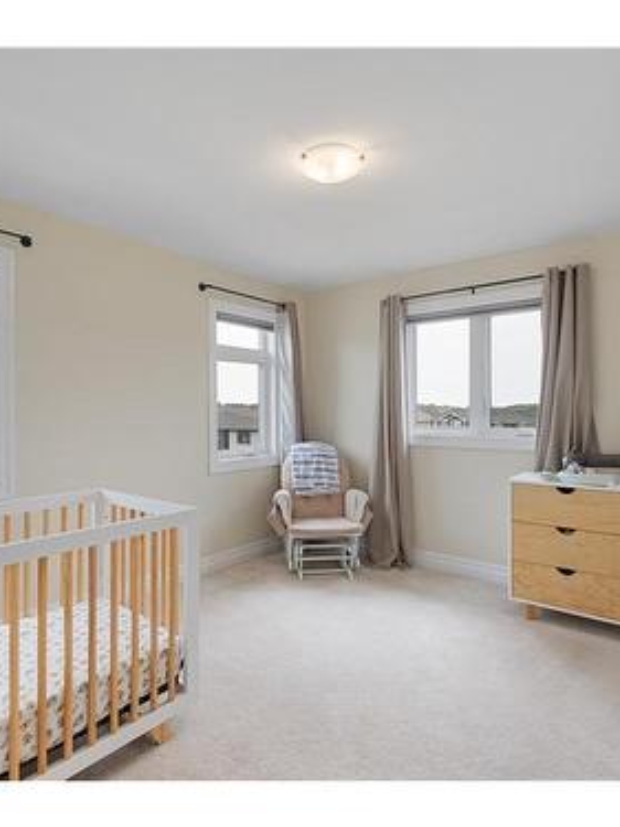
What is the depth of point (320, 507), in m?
3.94
